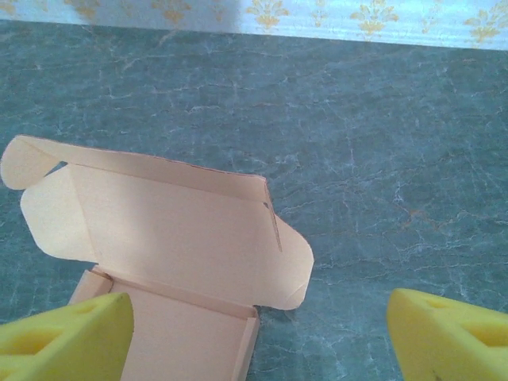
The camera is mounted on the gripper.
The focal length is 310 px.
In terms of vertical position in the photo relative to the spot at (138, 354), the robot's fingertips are further up.
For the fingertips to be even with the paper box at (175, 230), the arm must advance 11.3 centimeters.
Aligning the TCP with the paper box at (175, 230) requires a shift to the left.
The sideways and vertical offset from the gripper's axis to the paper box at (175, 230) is 5.7 centimeters left and 4.9 centimeters down.
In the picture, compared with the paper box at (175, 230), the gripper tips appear lower.
